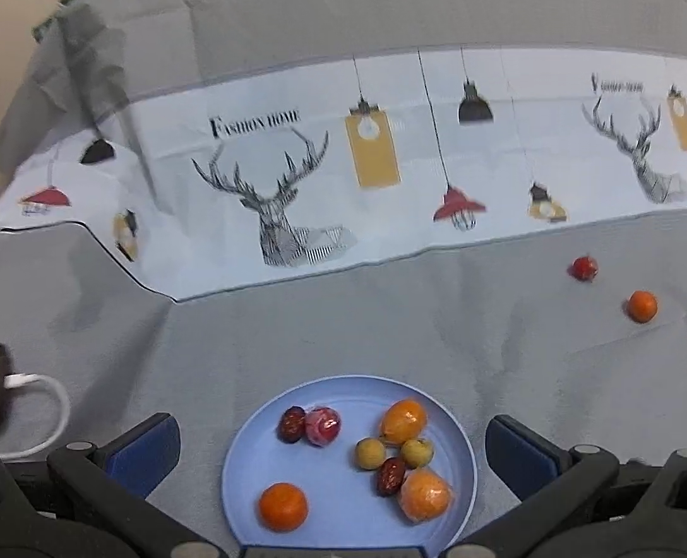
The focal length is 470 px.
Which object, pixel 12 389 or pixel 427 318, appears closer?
pixel 12 389

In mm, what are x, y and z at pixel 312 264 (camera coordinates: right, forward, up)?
(-40, 612, 19)

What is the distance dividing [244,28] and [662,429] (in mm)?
715

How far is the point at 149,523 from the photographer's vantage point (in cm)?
6.4

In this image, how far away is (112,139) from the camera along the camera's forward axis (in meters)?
0.62

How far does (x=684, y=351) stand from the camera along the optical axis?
1.394 ft

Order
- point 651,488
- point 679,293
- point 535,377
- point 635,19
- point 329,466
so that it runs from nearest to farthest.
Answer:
1. point 651,488
2. point 329,466
3. point 535,377
4. point 679,293
5. point 635,19

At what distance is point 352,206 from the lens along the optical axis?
2.171 feet

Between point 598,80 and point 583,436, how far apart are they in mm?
625

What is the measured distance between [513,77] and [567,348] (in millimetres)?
448

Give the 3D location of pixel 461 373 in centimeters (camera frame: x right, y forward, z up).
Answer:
(11.7, 44.8, -9.3)

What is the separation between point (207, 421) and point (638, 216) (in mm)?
685

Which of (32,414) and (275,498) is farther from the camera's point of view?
(275,498)

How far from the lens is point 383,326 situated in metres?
0.51

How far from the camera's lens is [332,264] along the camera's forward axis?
1.990ft

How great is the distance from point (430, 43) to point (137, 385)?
0.61m

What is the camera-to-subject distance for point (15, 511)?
0.06 metres

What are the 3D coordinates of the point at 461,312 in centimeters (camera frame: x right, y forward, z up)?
(13.4, 51.8, -3.7)

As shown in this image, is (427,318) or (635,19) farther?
(635,19)

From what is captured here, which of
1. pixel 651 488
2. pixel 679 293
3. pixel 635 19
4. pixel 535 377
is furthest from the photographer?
pixel 635 19

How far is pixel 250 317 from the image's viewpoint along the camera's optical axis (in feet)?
1.77

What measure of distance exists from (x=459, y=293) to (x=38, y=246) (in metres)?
0.47

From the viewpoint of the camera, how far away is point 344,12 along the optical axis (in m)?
0.61
